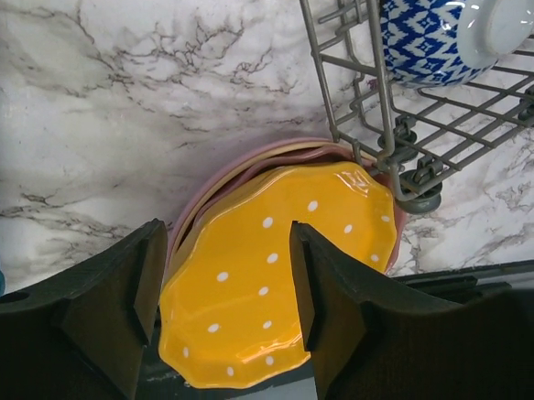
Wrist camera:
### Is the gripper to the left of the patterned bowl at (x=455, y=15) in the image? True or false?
True.

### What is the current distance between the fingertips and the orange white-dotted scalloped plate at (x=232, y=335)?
Around 156 mm.

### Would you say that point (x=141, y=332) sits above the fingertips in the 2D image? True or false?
False.

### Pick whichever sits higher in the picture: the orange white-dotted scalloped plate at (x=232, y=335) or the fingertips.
The fingertips.

